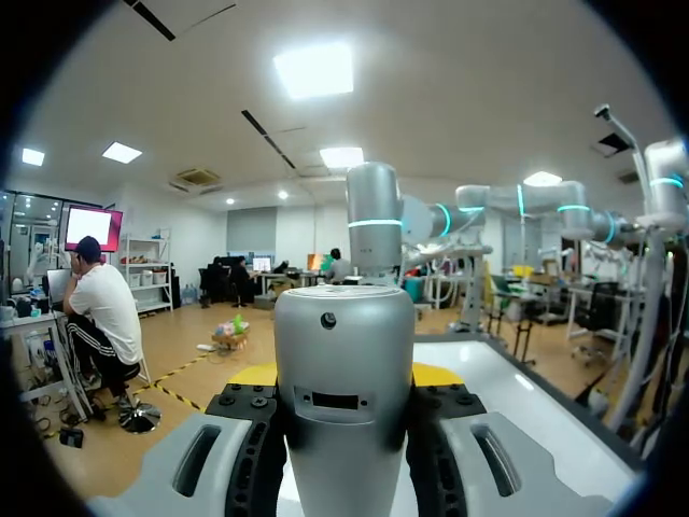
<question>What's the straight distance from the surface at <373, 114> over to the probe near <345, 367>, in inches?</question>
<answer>103.7 in</answer>
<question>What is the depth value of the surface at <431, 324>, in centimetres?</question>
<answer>349.8 cm</answer>
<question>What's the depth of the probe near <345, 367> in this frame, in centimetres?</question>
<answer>6.6 cm</answer>
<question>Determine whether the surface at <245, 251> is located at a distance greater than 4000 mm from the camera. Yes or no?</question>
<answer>Yes</answer>
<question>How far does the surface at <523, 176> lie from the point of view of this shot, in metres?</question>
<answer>2.952 m</answer>
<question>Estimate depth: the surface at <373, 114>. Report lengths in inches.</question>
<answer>81.7 in</answer>
